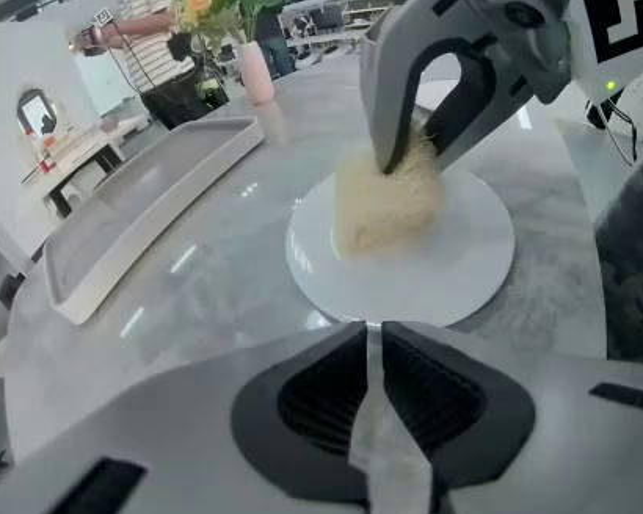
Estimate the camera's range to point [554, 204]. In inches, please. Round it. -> 5in
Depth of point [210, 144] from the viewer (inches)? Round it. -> 13in
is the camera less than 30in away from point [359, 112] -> yes
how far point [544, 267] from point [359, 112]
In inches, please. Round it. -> 12in
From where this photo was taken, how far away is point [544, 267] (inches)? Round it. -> 4in
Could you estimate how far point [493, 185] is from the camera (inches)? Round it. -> 6in
